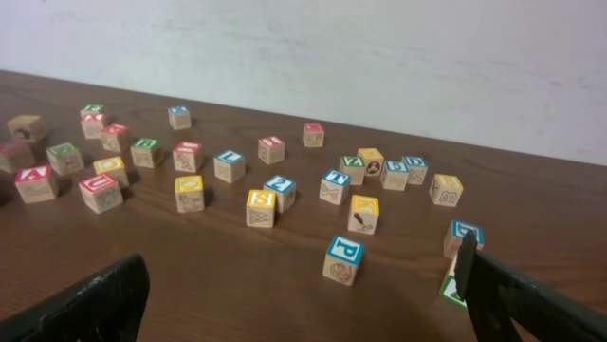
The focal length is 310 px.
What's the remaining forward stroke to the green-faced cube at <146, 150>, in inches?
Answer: 12.4 inches
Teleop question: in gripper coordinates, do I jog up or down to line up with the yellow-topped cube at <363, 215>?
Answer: Down
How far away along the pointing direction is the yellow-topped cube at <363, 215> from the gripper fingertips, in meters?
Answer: 0.219 meters
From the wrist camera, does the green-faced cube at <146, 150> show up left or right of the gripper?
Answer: Left
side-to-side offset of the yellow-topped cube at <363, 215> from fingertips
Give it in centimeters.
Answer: 6.8 centimeters right
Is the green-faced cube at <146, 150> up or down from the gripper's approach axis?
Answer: Down
